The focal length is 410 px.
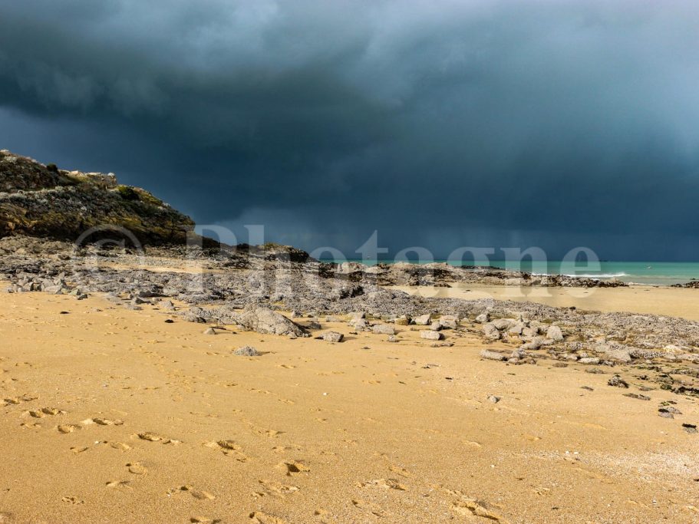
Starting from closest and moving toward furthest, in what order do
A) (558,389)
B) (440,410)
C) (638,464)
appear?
(638,464) < (440,410) < (558,389)

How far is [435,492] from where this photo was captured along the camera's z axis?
3.60 meters

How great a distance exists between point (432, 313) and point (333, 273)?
18437mm

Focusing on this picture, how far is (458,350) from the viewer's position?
9.74 metres

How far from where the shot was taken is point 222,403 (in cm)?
542

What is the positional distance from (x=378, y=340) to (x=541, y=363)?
12.7 feet

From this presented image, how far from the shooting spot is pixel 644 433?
5.22 meters

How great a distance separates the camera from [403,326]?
518 inches

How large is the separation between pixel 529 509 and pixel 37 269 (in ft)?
75.7

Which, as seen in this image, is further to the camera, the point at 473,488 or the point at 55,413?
the point at 55,413

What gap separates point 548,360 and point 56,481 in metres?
8.93

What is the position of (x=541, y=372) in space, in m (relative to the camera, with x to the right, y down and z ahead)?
(3.72, 2.15, 7.98)

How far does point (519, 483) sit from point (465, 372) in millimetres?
3992

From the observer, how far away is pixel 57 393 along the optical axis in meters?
5.31

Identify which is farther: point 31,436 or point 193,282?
point 193,282

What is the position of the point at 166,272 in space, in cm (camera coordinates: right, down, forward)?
(-1078, 65, 2461)

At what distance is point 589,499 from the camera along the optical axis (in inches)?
142

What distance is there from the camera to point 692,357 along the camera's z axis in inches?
387

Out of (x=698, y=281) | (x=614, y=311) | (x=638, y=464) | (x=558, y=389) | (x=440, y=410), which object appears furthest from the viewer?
(x=698, y=281)

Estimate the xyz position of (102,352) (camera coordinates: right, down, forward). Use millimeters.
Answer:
(-4437, 1633, 7504)

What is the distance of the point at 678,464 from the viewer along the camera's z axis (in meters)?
4.40

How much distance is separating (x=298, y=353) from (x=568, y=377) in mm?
5274

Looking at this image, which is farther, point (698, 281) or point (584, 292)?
point (698, 281)
